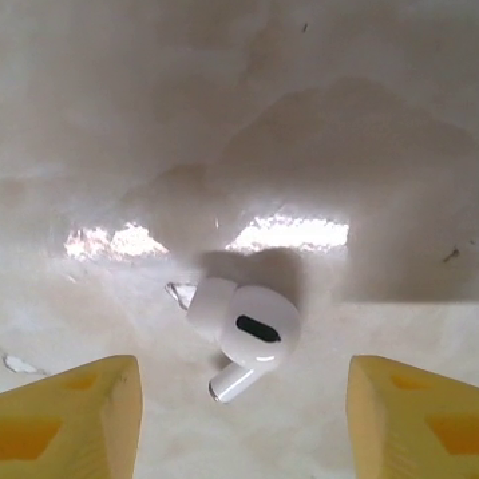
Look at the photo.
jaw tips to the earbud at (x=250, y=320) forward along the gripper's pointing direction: 0.009 metres.
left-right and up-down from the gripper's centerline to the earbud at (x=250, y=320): 0.001 metres to the right / 0.006 metres up.
